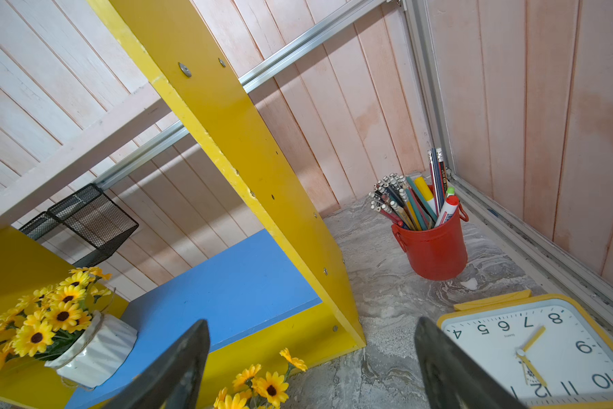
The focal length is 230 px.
If a robot asked for the leftmost of the yellow clock at (534, 341) and the red pencil cup at (434, 249) picked the yellow clock at (534, 341), did it make a mistake?

yes

Suppose a camera move to centre the red pencil cup at (434, 249) is too small. Which side of centre will the red pencil cup at (434, 249) still be on, right or left?

right

